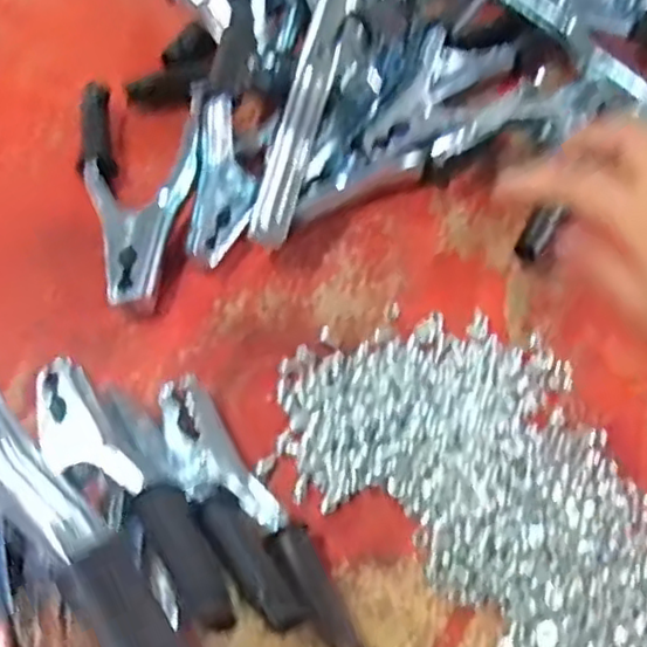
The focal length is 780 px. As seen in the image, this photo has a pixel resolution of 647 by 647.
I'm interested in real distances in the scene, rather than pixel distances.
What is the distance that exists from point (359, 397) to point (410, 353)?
0.04 meters

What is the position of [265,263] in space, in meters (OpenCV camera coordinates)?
(-0.032, -0.033, 0.430)

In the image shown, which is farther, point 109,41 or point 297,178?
point 109,41

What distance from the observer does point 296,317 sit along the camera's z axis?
0.42m

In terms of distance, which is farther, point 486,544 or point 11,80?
point 11,80

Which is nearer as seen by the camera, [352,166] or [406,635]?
[406,635]

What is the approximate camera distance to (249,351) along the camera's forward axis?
40.5 centimetres

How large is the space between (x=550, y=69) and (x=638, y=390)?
236mm

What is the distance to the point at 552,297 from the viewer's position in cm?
43.1

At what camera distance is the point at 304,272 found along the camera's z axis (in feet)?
1.42

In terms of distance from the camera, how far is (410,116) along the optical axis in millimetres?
466

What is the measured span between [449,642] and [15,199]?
33.5cm

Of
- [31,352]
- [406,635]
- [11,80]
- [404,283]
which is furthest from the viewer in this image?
[11,80]

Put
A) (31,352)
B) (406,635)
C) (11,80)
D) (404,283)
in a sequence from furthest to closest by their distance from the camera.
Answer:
(11,80)
(404,283)
(31,352)
(406,635)

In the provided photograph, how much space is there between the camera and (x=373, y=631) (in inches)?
13.24

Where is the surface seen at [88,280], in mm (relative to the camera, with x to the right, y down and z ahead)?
(-127, -23, 423)

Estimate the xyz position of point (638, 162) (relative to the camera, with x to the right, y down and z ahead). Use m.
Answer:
(0.146, -0.075, 0.361)

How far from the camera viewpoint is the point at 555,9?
0.50m

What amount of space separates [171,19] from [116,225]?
0.574 feet

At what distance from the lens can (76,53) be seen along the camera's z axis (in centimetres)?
50.2

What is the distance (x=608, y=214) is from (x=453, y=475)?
0.459 feet

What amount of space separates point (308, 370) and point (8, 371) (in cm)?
14.8

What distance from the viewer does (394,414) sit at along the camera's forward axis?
372 millimetres
